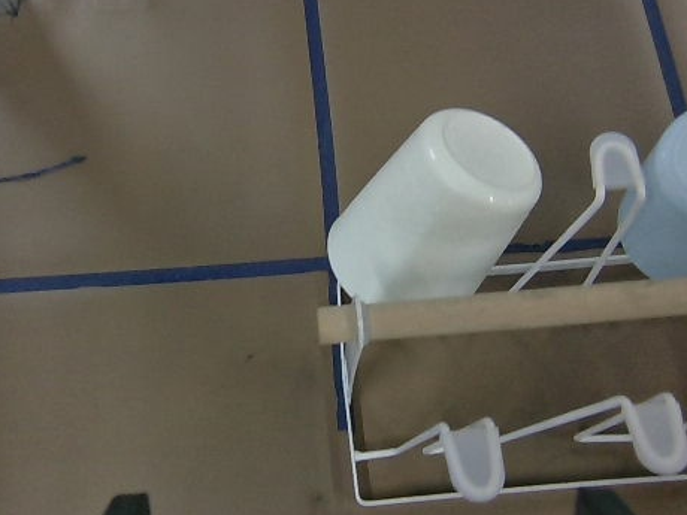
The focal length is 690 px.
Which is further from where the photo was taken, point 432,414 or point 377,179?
point 432,414

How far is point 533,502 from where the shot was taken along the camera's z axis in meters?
0.395

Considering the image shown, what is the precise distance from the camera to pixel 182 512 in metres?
0.392

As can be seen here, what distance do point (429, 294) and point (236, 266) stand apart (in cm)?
16.7

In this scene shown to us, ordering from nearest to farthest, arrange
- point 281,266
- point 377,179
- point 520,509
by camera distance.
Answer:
point 377,179
point 520,509
point 281,266

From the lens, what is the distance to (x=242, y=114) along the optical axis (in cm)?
47.2

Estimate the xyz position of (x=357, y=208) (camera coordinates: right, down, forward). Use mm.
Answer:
(6, -23, 320)

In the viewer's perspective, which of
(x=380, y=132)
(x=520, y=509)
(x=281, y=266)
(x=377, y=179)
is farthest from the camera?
(x=380, y=132)

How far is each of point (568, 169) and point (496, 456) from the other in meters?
0.262

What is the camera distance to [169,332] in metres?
0.425

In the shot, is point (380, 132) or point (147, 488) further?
point (380, 132)

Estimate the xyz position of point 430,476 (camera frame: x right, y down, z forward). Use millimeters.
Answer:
(50, 125, 399)

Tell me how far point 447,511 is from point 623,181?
0.688 feet

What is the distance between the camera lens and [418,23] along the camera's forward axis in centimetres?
49.3

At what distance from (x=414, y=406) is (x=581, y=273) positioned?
133mm

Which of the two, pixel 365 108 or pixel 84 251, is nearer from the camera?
pixel 84 251

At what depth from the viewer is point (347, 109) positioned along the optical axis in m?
0.472

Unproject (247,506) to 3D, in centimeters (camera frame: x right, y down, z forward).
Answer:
(-5.5, 14.2, 39.3)

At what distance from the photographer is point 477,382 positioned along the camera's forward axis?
1.362 ft

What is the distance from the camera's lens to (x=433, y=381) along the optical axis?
1.363 feet

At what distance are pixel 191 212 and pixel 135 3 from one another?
6.81 inches

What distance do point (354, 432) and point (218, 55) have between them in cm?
27.4

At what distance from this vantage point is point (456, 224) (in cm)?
28.8
